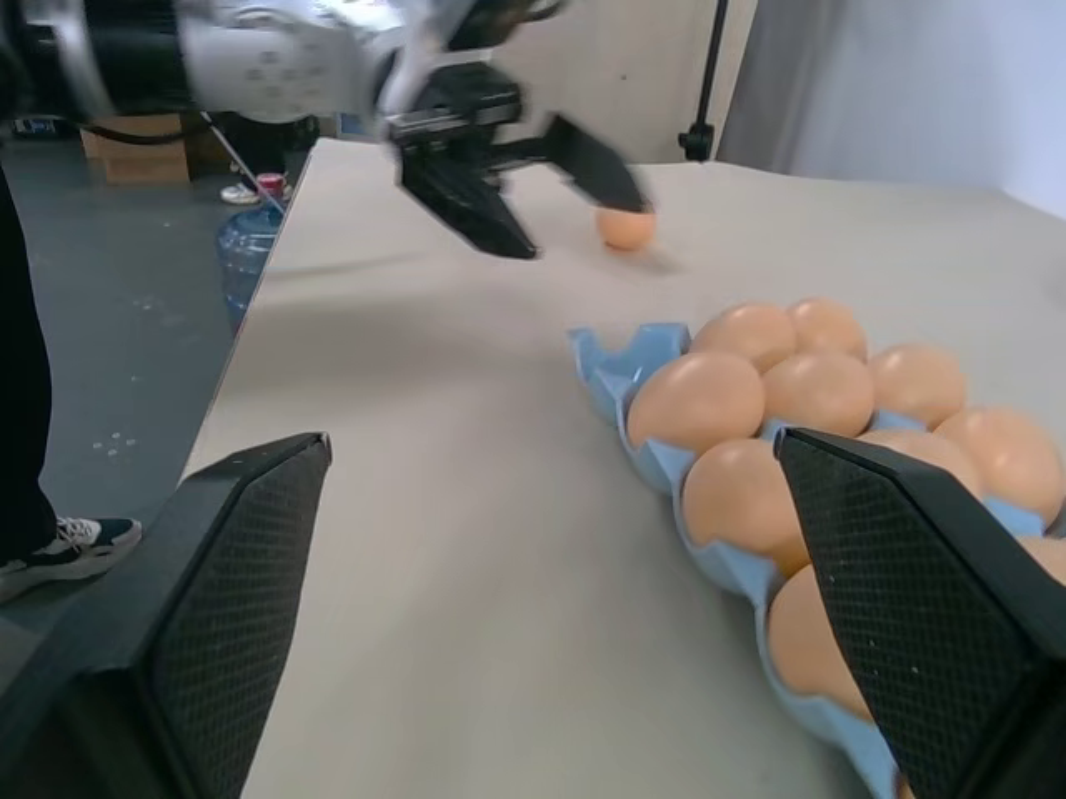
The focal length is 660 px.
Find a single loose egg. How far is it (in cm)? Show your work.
Position in the image: (627, 228)
Endpoints: (598, 230), (655, 230)
Apparent size = 655 - 598 = 57 px
Actual size ≈ 3.9 cm
Depth = focal length * actual size / apparent size = 660 * 3.9 / 57 = 45.2 cm
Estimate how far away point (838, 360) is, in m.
0.24
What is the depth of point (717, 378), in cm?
23.5
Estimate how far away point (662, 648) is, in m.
0.19
